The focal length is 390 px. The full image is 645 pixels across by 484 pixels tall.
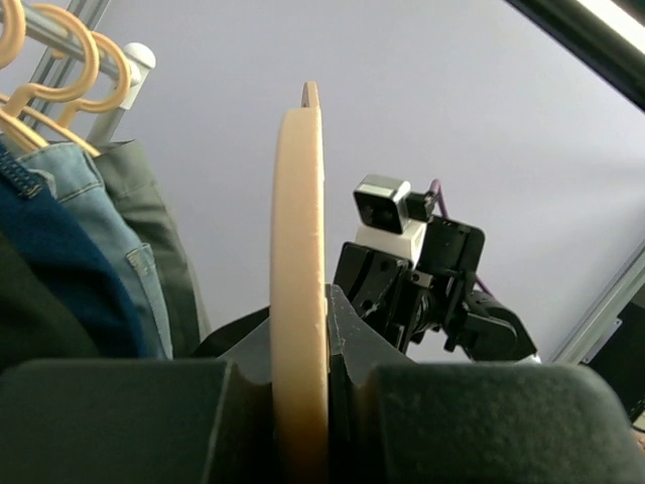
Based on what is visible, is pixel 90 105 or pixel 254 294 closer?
pixel 90 105

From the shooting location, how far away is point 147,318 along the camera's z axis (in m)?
0.33

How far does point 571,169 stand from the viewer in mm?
691

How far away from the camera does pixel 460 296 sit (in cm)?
37.6

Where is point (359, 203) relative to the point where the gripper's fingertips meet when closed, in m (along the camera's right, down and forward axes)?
(0.031, -0.054, 0.171)

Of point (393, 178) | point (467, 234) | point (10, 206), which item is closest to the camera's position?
point (10, 206)

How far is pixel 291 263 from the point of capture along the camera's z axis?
0.07m

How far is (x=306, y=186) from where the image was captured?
70 mm

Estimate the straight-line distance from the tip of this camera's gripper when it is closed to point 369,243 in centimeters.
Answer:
18.8

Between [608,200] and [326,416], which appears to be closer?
[326,416]

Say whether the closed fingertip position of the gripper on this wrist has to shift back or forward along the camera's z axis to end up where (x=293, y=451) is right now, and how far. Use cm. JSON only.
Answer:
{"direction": "back", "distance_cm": 8.8}

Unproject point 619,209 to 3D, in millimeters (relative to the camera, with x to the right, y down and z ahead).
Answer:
(537, -66, 707)

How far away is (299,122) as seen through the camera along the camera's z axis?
76mm

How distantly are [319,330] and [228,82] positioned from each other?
0.68 metres

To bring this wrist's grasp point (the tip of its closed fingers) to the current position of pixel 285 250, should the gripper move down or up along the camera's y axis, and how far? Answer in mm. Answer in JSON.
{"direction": "up", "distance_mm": 18}

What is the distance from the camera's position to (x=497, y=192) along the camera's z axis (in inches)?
27.45

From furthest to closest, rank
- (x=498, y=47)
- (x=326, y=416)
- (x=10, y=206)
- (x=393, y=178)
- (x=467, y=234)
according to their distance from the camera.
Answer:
1. (x=498, y=47)
2. (x=467, y=234)
3. (x=393, y=178)
4. (x=10, y=206)
5. (x=326, y=416)

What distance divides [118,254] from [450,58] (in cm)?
59.7

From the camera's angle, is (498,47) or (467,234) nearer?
(467,234)

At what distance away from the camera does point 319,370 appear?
63 millimetres

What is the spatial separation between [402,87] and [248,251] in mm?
388

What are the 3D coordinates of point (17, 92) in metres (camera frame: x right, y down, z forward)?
(-0.230, -0.115, 0.292)

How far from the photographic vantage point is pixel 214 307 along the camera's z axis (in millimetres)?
719

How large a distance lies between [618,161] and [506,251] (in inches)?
9.73

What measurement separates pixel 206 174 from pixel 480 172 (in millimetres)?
480

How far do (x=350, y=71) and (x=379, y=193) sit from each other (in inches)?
17.01

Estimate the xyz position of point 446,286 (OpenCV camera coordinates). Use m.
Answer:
(0.118, 0.040, 0.377)
